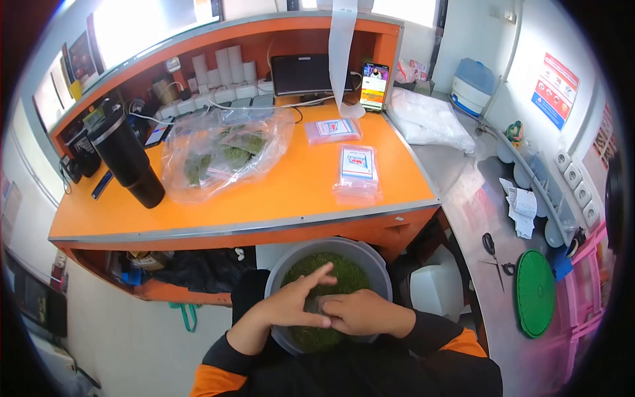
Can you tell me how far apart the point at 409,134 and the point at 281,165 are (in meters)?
0.387

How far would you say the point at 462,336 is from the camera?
214mm

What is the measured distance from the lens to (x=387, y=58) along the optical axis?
0.444 m

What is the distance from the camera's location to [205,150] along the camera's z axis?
404mm

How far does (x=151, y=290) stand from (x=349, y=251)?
1.231 meters

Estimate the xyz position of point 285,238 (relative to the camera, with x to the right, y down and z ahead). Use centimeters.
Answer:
(-5.0, 7.1, 39.0)

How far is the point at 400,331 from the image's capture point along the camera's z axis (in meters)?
0.239

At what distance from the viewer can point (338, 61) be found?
437 millimetres

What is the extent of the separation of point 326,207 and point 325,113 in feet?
1.063

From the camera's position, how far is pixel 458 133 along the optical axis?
528 mm

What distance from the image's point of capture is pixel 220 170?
0.372 metres

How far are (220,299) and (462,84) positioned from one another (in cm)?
172.3

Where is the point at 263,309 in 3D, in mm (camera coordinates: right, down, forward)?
(-72, 164, 273)

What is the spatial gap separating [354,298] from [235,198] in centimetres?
27.3

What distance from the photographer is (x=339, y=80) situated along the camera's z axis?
0.472 metres

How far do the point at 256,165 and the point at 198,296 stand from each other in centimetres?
93.1

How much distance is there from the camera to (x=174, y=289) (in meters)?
0.898

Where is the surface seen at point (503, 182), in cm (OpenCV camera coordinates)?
(63.7, -6.6, 44.1)
